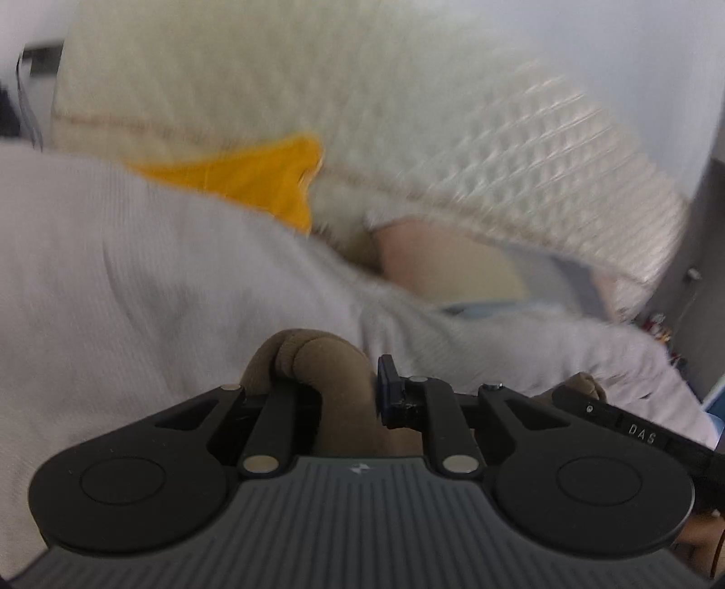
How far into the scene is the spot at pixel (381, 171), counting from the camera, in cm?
59.1
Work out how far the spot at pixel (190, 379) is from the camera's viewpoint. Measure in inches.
10.4
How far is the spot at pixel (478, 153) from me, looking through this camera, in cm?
60.6
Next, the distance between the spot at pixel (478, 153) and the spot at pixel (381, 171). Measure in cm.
20.1
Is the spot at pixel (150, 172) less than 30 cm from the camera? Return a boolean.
False
